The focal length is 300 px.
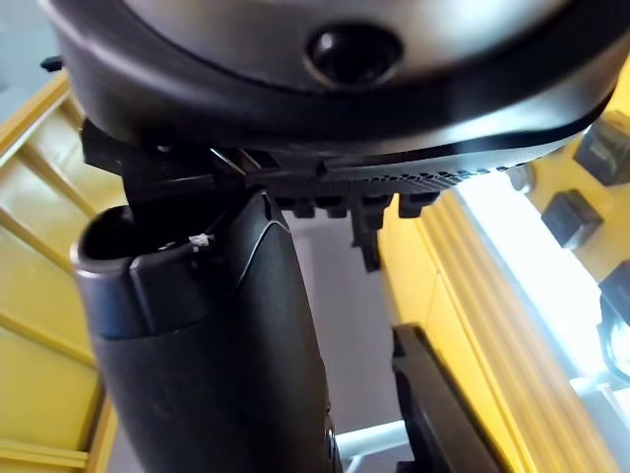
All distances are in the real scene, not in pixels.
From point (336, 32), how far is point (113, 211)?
0.192 ft

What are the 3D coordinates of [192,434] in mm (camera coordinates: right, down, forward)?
(-26, 39, 60)

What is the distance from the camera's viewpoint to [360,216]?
10.7cm

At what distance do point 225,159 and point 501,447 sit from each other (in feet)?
0.69

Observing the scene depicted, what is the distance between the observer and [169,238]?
62 mm

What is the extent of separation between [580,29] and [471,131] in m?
0.02

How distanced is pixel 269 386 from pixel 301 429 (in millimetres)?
20

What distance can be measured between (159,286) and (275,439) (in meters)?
0.04

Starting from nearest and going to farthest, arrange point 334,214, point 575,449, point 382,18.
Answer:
point 382,18, point 334,214, point 575,449

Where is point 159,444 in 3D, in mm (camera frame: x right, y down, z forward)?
(-33, 42, 61)

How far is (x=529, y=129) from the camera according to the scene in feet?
0.20

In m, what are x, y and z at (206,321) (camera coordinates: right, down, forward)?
(-0.021, 0.015, 0.053)

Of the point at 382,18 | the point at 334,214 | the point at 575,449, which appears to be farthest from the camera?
the point at 575,449

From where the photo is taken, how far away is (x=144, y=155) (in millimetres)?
61

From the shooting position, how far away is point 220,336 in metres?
0.06

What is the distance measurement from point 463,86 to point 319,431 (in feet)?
0.29

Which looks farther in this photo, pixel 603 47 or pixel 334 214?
pixel 334 214

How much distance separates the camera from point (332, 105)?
5.2 cm

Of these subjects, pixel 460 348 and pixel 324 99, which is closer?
pixel 324 99

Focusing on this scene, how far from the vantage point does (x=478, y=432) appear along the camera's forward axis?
183mm

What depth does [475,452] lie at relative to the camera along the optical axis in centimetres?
17.4

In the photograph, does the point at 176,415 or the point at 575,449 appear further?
the point at 575,449

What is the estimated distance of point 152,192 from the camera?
0.06 m
